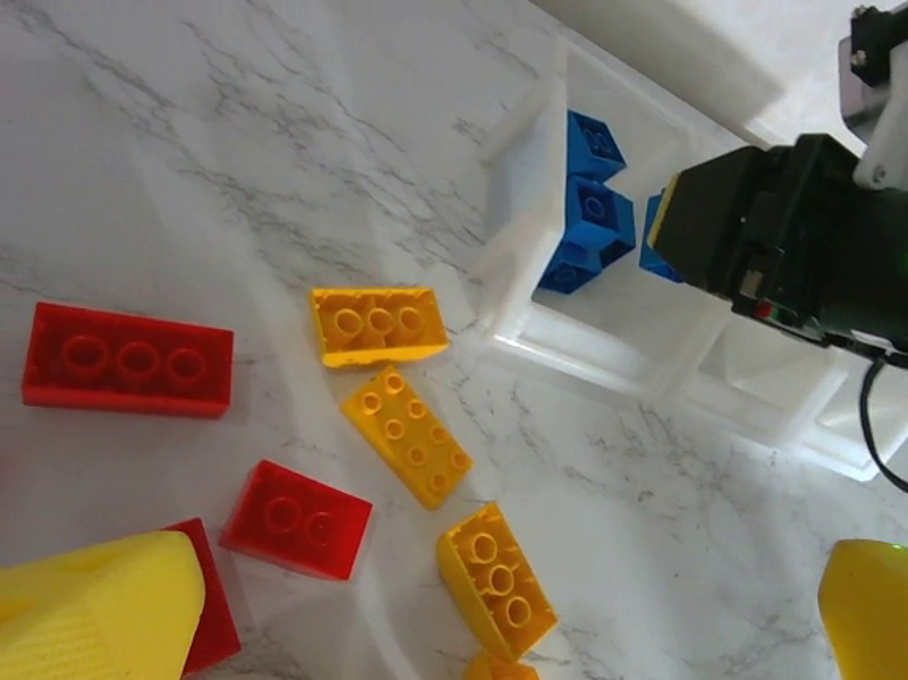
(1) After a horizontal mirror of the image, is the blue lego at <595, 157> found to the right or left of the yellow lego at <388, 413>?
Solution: Left.
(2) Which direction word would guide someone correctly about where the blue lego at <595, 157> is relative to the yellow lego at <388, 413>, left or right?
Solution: Right.
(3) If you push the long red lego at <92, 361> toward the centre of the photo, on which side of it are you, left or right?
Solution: Left.
